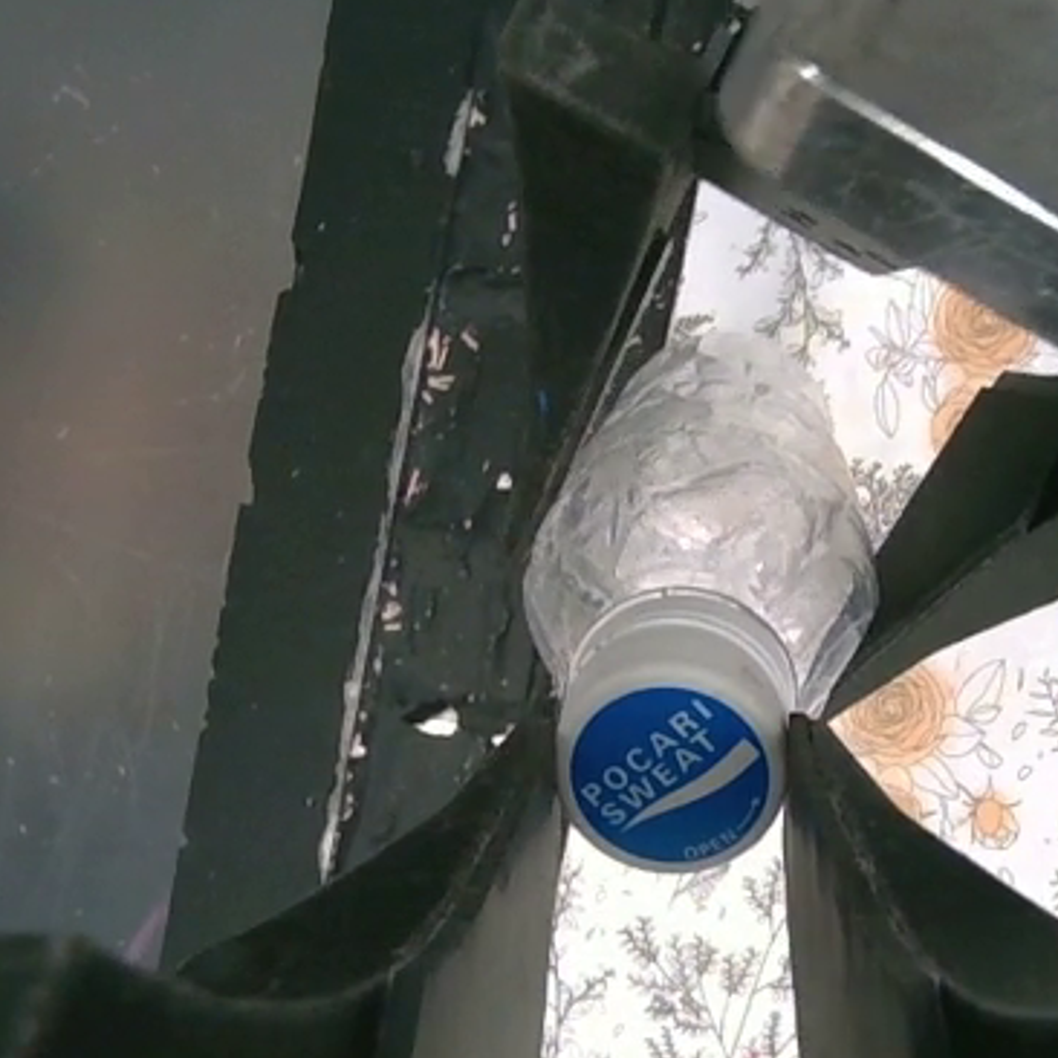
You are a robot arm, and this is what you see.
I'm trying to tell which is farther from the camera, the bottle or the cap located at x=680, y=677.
Of the bottle and the cap located at x=680, y=677, the one farther from the camera is the bottle.

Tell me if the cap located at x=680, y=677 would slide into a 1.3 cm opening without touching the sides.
No.

